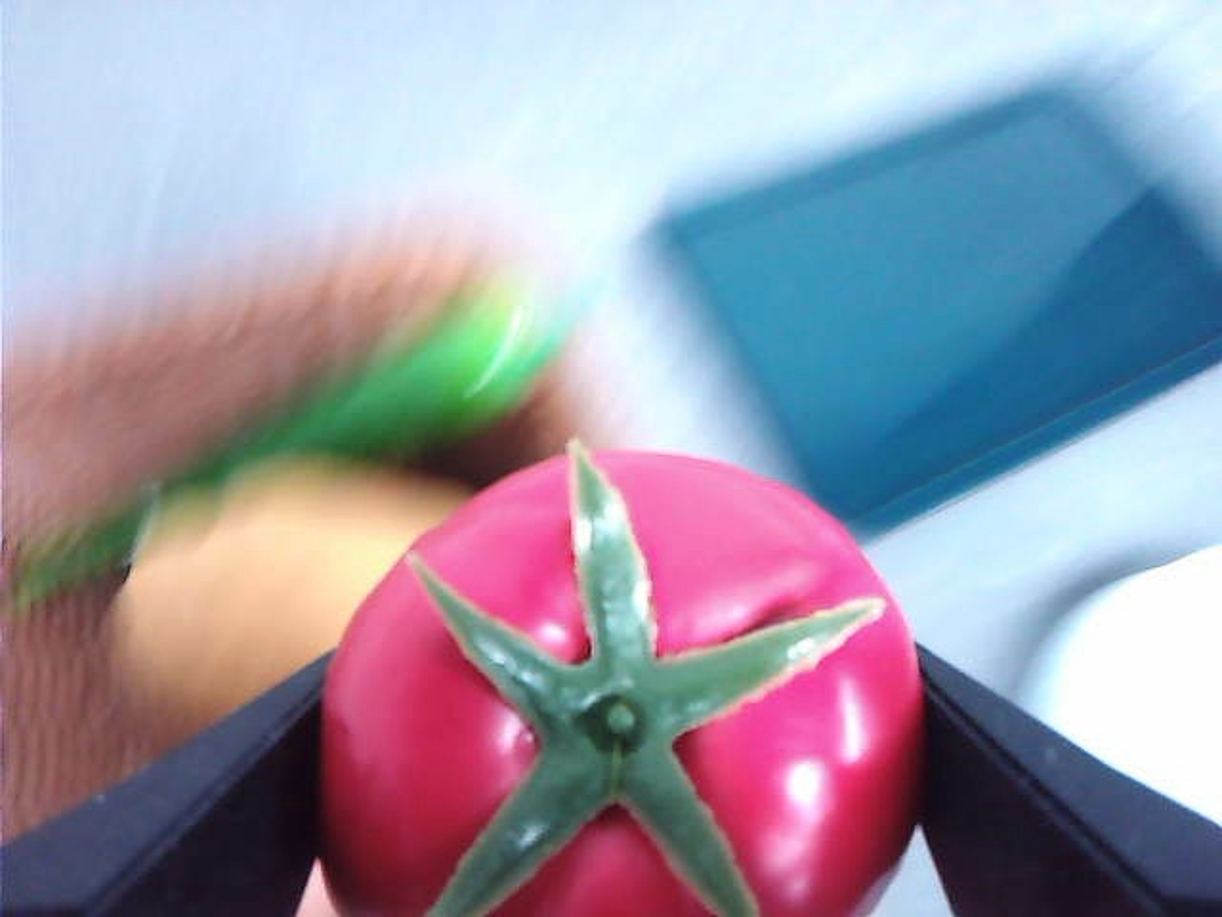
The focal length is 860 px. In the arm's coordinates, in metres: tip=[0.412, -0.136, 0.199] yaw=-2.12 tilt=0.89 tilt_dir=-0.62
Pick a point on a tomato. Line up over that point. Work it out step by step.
Tomato: pixel (621, 700)
Going straight down, the gripper lands at: (632, 667)
Offset right in the picture: about -0.004 m
Offset up in the picture: about -0.011 m
Picture right, in the arm's axes = (cos(yaw), sin(yaw)) = (cos(-2.12), sin(-2.12)) = (-0.522, -0.853)
Picture up, in the arm's axes = (-sin(yaw), cos(yaw)) = (0.853, -0.522)
Move = offset right * picture right + offset up * picture up = -0.004 * (-0.522, -0.853) + (-0.011) * (0.853, -0.522) = (-0.007, 0.009) m
New position = tip + move = (0.412, -0.136) + (-0.007, 0.009) = (0.405, -0.127) m
Distance to move = sqrt((-0.007)^2 + 0.009^2) = 0.011 m
Already lined up (within 0.02 m)? 0.011 < 0.02, so yes
